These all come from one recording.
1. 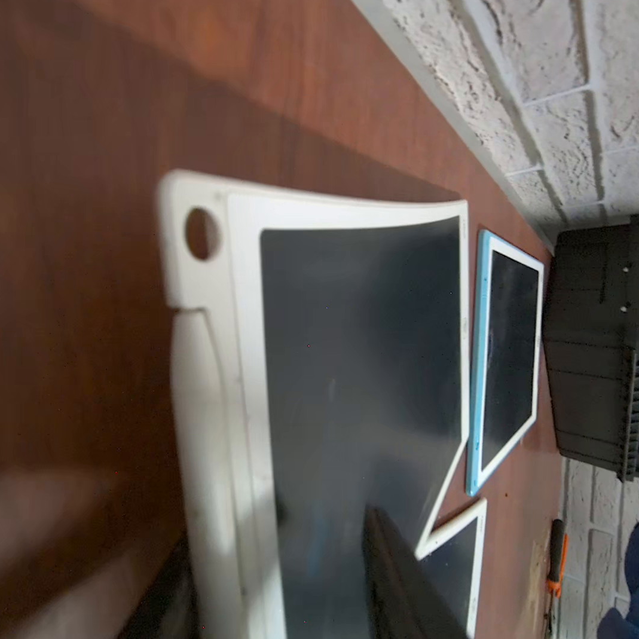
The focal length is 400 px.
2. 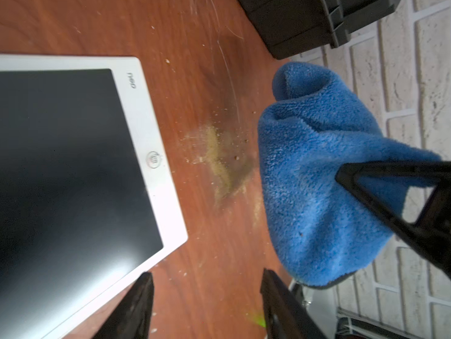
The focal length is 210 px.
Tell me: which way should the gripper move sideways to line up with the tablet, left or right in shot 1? right
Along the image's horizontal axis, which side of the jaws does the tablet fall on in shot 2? left
